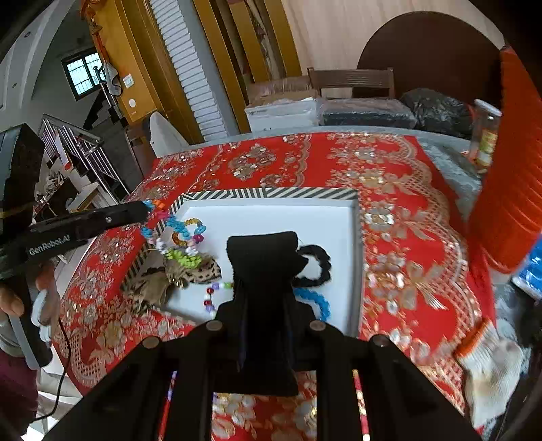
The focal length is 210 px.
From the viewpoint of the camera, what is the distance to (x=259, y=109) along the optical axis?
63.5 centimetres

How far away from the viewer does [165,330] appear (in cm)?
23.9

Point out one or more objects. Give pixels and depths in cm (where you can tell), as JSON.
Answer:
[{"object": "mixed bead bracelet", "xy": [207, 300]}, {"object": "leopard-print bow", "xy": [193, 271], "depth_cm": 27.6}, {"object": "black cloth pouch", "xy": [263, 261], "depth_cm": 11.7}, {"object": "work glove", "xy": [488, 366]}]

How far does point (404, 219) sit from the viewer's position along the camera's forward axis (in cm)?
26.0

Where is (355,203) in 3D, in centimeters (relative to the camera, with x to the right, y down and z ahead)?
(13.7, -4.2, 28.0)

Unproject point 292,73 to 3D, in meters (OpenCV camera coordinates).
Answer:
(0.152, -0.771, 0.790)

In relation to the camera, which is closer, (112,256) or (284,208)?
(284,208)

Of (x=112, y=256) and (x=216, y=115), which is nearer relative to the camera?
(x=112, y=256)

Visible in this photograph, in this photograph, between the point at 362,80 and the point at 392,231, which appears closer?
the point at 392,231

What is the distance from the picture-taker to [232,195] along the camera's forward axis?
14.10 inches

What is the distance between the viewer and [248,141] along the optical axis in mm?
582

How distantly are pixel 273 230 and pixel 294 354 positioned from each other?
24.8 centimetres

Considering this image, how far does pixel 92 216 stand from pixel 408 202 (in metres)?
0.400

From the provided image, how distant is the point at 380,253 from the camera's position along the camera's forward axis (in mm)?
237

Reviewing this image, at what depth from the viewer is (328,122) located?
0.573m

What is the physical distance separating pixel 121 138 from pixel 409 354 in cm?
378.4

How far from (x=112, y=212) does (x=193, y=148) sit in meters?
0.675

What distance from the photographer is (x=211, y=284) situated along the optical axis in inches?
10.73
